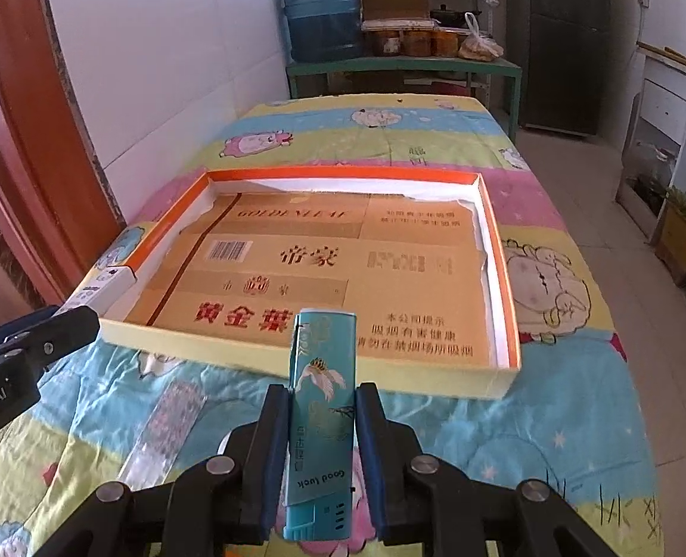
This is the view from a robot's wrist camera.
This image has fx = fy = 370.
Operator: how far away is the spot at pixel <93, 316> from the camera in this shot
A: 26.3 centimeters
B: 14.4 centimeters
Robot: B
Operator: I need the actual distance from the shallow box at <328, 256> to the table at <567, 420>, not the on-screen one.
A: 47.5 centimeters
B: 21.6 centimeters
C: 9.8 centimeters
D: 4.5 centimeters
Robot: B
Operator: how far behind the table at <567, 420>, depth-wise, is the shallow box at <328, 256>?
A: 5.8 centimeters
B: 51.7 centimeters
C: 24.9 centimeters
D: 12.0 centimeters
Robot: D
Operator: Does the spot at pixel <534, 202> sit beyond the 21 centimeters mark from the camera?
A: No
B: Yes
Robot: B
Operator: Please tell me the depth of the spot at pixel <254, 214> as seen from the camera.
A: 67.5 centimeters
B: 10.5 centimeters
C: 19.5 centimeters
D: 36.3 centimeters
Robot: D
